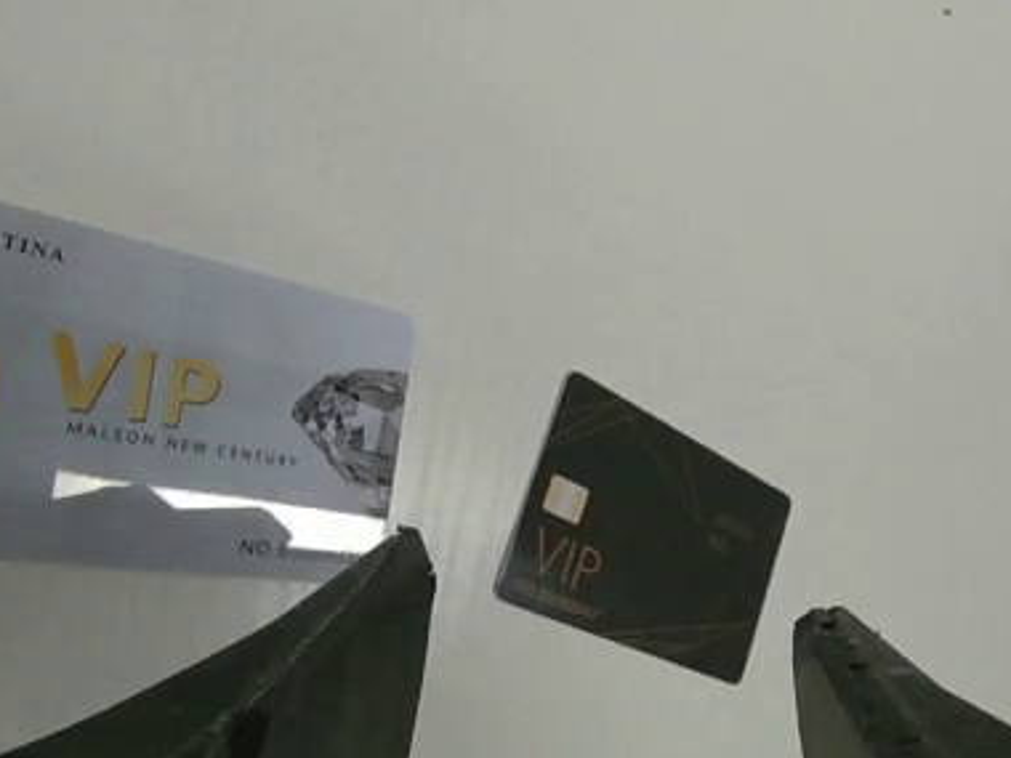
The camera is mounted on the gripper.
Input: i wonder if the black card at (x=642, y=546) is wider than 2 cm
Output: yep
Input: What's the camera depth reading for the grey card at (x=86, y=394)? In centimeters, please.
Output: It's about 15.8 cm away.
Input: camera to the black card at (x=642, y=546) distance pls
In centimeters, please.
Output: Its depth is about 24.2 cm.
